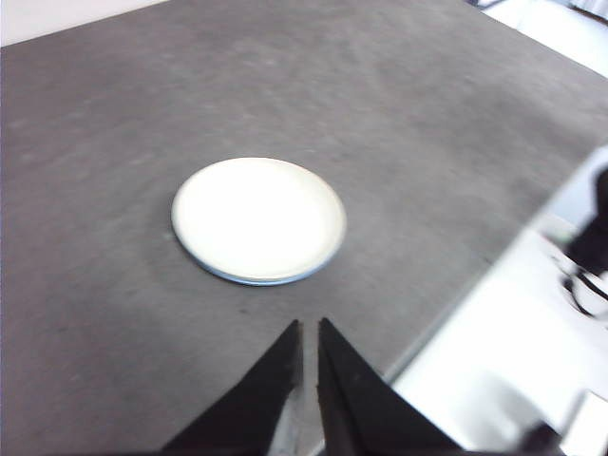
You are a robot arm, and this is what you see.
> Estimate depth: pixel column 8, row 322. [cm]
approx. 43.7 centimetres
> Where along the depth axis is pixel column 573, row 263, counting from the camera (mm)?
approx. 581 millimetres
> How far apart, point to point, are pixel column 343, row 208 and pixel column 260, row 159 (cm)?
approx. 13.3 centimetres
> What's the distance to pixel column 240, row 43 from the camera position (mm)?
approx. 806 millimetres
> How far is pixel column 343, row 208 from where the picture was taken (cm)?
approx. 58.8 centimetres
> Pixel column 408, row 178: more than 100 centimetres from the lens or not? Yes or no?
no
